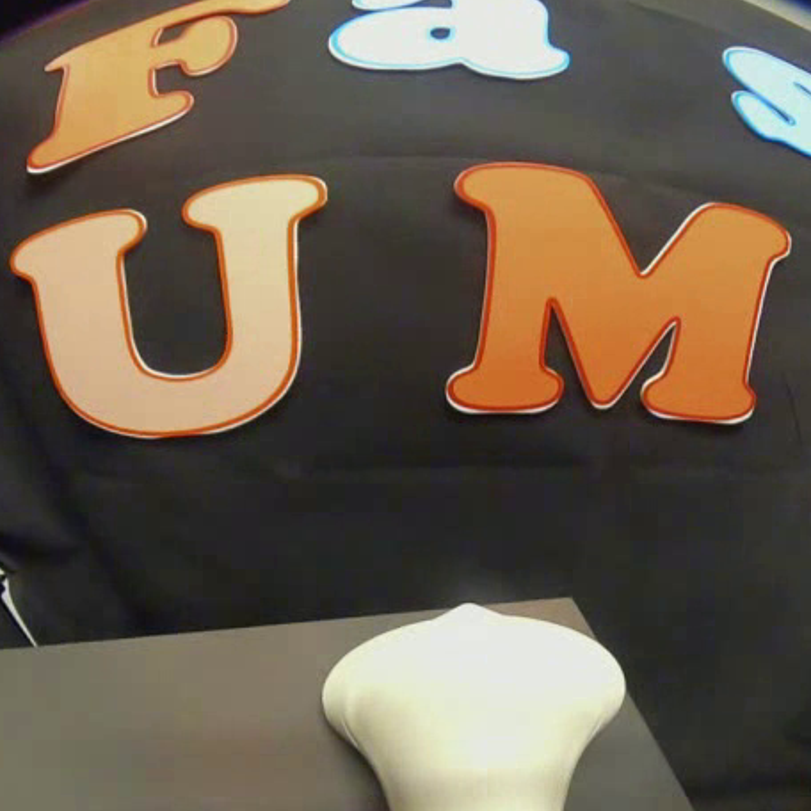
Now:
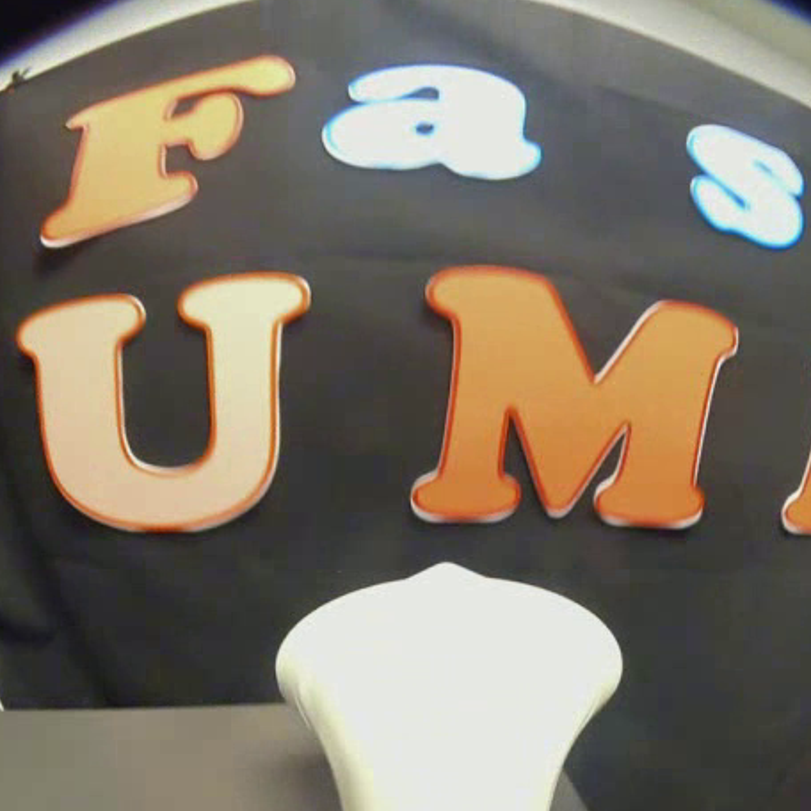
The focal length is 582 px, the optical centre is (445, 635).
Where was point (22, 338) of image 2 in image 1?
[15, 263]
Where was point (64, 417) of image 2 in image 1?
[68, 333]
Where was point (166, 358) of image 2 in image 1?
[172, 265]
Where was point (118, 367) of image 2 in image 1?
[121, 278]
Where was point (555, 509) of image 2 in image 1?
[601, 402]
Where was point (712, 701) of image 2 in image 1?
[757, 608]
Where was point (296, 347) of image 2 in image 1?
[314, 245]
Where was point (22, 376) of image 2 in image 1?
[19, 299]
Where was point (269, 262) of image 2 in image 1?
[280, 164]
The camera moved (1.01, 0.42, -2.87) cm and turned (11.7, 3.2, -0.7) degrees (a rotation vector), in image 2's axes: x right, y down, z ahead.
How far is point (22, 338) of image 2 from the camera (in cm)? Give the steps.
In image 1: (15, 263)
Lens distortion: too large to triangulate
Estimated depth ≈ 48.5 cm
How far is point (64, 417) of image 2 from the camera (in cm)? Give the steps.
In image 1: (68, 333)
Lens distortion: too large to triangulate
Estimated depth ≈ 55.9 cm
